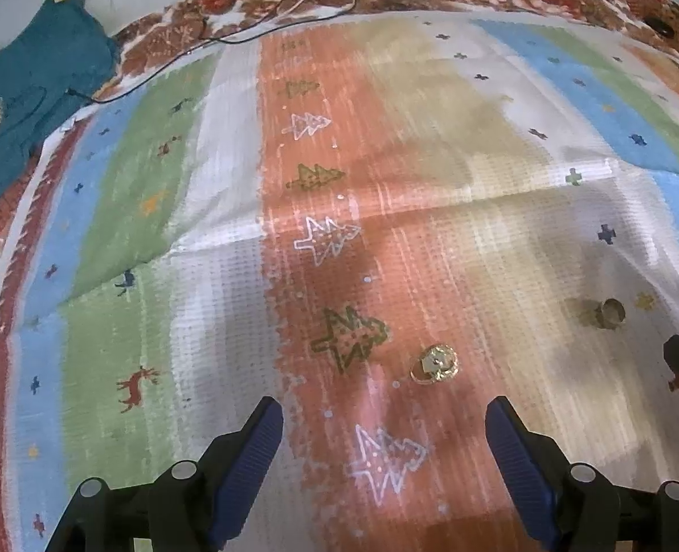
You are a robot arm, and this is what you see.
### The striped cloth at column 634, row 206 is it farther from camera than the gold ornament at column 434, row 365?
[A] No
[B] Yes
[B] Yes

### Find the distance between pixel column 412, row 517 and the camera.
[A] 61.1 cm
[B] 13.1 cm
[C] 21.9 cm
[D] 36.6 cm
[B] 13.1 cm

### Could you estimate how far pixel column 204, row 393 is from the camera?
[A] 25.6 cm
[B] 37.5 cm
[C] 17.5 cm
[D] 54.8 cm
[C] 17.5 cm

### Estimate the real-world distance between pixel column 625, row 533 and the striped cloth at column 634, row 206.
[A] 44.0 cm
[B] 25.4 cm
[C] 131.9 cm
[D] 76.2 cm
[B] 25.4 cm

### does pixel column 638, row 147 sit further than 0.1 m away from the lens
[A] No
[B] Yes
[B] Yes

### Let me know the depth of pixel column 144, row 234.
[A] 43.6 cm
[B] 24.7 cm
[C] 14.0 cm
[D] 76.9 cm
[B] 24.7 cm

